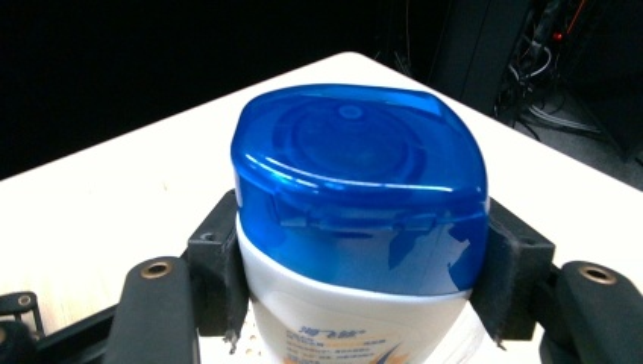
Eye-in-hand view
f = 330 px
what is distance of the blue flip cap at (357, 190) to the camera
2.3 inches

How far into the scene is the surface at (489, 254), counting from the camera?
3.0 inches

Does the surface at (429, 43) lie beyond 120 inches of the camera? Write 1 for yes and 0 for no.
0

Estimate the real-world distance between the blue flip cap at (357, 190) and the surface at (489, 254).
1.6 inches

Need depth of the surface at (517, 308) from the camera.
2.8 inches

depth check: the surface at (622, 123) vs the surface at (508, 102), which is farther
The surface at (508, 102)

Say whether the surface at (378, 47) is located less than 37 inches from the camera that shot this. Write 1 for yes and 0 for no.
0

